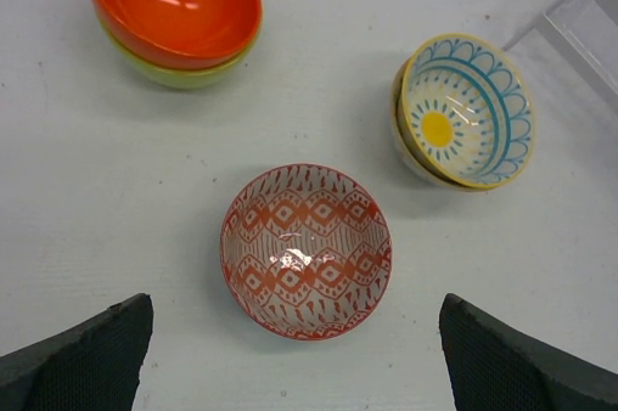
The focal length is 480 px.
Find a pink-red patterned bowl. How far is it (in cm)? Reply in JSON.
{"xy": [304, 238], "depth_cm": 35.7}
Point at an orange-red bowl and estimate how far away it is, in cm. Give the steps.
Position in the image: (185, 10)
Opposite edges: (96, 10), (260, 10)
Span in the image = 260 - 96 = 164 px
True span ≈ 10.8 cm
Distance = focal length · true span / span in the image = 480 · 10.8 / 164 = 31.6 cm
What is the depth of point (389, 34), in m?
0.427
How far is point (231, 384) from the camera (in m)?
0.334
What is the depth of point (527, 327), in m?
0.407
